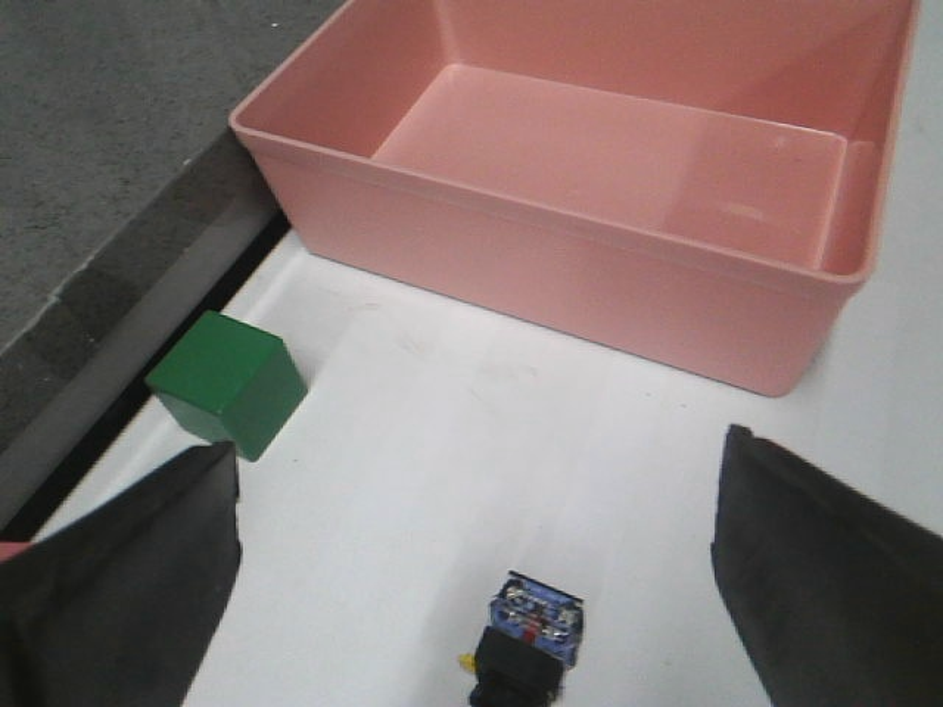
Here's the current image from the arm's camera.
Q1. From the wrist camera, does the pink bin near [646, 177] show up left or right of the gripper?
A1. right

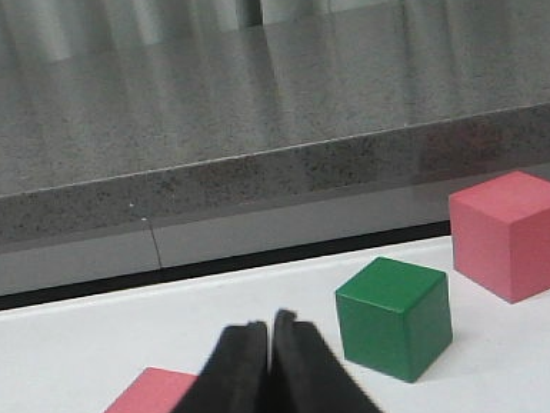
Q2. From the wrist camera, does the pink cube near [516, 223] show up left or right of the gripper?
A2. right

